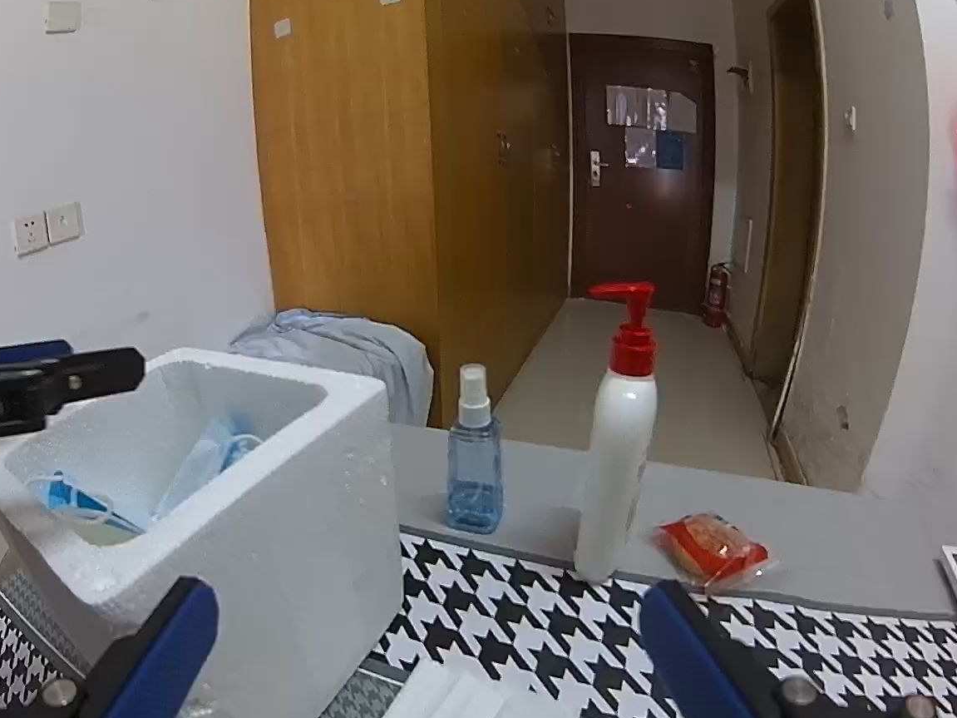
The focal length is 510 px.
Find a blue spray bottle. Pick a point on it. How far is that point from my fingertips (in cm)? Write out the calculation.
Where the fingertips would meet: pixel (431, 576), depth ≈ 12.9 cm
Blue spray bottle: pixel (475, 491), depth ≈ 37.7 cm
Forward = object depth - fingertip depth = 37.7 - 12.9 = 24.8 cm
Right of the fingertips ≈ 3.5 cm
Down from the fingertips ≈ 0.5 cm
Straight-line distance = sqrt(forward^2 + right^2 + down^2) = sqrt(24.8^2 + 3.5^2 + 0.5^2) = 25.1 cm
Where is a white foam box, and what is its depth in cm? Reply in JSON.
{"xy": [294, 536], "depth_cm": 20.5}
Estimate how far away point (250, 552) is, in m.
0.18
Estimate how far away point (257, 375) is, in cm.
27.5
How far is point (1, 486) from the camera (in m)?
0.18
